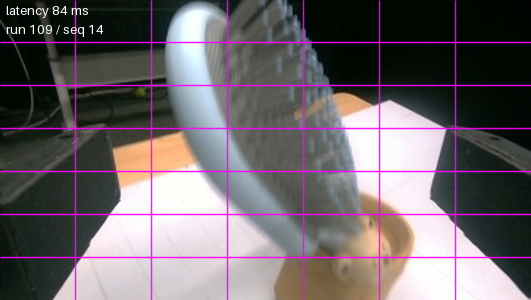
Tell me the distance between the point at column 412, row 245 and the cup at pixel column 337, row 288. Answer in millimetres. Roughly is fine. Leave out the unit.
57
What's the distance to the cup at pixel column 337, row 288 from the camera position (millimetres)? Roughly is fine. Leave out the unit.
181
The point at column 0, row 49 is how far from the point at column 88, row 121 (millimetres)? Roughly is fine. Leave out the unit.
492
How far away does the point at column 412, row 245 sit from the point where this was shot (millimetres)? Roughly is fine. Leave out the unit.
198
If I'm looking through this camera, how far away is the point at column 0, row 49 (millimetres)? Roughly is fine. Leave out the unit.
1266
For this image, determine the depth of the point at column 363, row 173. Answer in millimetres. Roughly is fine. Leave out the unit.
391
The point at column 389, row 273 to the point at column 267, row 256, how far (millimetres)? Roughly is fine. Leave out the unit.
114
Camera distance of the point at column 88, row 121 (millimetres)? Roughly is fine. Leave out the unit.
1663
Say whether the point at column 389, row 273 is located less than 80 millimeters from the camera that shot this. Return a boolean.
false
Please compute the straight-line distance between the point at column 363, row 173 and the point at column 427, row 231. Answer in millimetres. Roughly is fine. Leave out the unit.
99
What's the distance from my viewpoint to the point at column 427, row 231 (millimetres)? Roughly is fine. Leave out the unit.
319
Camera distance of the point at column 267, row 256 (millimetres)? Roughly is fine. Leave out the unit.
270
